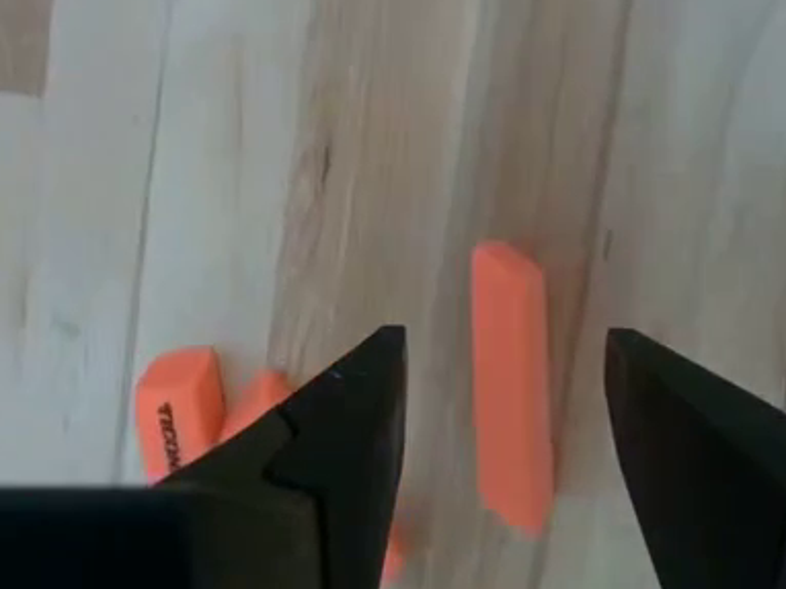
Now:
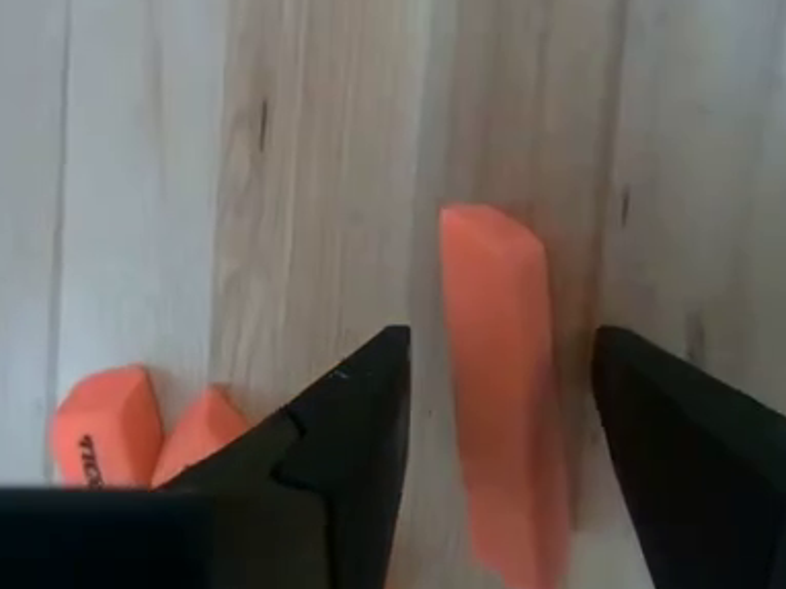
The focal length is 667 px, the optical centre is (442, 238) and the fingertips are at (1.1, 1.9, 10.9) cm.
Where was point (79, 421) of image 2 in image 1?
[157, 392]
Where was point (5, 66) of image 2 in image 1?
[104, 98]
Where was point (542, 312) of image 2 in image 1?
[543, 320]
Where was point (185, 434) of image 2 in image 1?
[246, 406]
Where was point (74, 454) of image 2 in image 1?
[154, 419]
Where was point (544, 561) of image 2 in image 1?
[534, 513]
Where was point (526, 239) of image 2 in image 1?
[531, 267]
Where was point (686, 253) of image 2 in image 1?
[651, 281]
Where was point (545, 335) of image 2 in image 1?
[543, 336]
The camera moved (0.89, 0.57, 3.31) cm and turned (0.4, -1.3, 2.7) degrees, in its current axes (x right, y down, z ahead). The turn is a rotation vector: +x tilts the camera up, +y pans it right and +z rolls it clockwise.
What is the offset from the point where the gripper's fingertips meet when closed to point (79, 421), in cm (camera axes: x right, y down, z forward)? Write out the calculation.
Same point in image 1: (157, 392)
Lens distortion: small
Without the rotation = (157, 392) rotated by (-0.4, 1.3, -2.7) degrees = (182, 408)
Disparity in x = 182 - 79 = 103 px
Pixels from centre = 182 - 442 = -260 px
Depth = (focal length * move right - pixels from centre * move ahead) / disparity = (667 * 0.89 - (-260) * 3.31) / 103 = (593.63 - (-860.6)) / 103 = 1454.23 / 103 = 14.1 cm
Right of the camera = (x - centre x) * depth / focal length = (79 - 442) * 14.1 / 667 = -7.7 cm
Down from the camera = (y - centre y) * depth / focal length = (421 - 238) * 14.1 / 667 = 3.9 cm
From the fingertips = (right, down, depth) - fingertips = (-7.7, 3.9, 14.1) - (1.1, 1.9, 10.9) = (-8.8, 2.0, 3.2) cm
Would the fingertips close on that exact spot? no
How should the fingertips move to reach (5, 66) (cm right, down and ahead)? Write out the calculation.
Same point in image 1: (104, 98)
Lens distortion: small
Without the rotation = (104, 98) rotated by (-0.4, 1.3, -2.7) degrees = (117, 120)
Disparity in x = 117 - 5 = 112 px
Pixels from centre = 117 - 442 = -325 px
Depth = (focal length * move right - pixels from centre * move ahead) / disparity = (667 * 0.89 - (-325) * 3.31) / 112 = (593.63 - (-1075.75)) / 112 = 1669.38 / 112 = 14.9 cm
Right of the camera = (x - centre x) * depth / focal length = (5 - 442) * 14.9 / 667 = -9.8 cm
Down from the camera = (y - centre y) * depth / focal length = (66 - 238) * 14.9 / 667 = -3.8 cm
From the fingertips = (right, down, depth) - fingertips = (-9.8, -3.8, 14.9) - (1.1, 1.9, 10.9) = (-10.9, -5.7, 4.0) cm
Would the fingertips close on that exact spot? no
